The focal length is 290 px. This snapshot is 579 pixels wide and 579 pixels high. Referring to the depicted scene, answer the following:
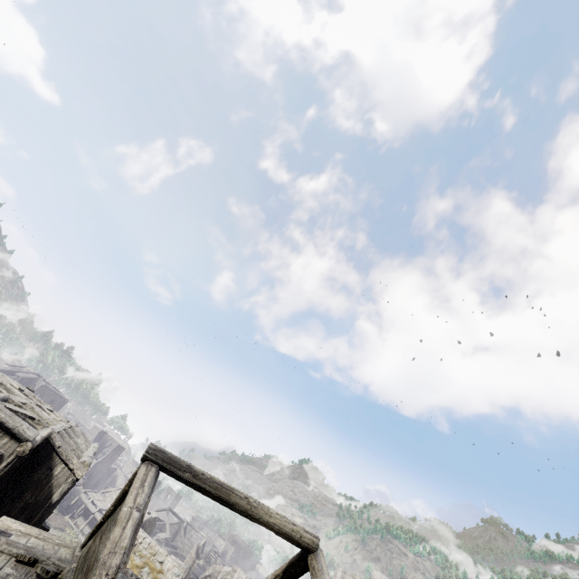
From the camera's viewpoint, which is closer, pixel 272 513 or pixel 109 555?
pixel 109 555

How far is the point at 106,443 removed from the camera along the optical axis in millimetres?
61594

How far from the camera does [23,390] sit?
15859mm

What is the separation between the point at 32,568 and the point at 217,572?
114 ft

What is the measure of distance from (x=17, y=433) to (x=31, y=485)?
312 centimetres

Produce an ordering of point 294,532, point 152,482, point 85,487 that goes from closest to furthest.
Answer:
point 152,482
point 294,532
point 85,487

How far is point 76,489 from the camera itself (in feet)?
150

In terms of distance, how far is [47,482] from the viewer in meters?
12.1

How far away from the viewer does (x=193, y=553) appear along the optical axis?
31.7m

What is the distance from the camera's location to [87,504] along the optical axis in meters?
37.8

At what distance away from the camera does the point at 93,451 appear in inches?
646

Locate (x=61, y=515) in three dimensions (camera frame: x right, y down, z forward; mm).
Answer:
(-28949, 28605, 36688)

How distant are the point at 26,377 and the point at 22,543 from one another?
5491 centimetres

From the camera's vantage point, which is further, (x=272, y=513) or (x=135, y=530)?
(x=272, y=513)

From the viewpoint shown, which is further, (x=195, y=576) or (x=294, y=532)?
(x=195, y=576)

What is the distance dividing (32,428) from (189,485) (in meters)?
8.21

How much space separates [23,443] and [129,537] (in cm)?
899

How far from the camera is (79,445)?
16375mm

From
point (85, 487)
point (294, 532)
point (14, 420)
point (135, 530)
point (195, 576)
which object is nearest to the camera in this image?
point (135, 530)

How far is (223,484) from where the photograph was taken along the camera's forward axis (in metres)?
7.36

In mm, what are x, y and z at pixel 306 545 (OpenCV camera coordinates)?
(427, 6518, 7383)

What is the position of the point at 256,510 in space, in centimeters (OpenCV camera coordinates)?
(-84, 560, 732)

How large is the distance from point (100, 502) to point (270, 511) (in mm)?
45941
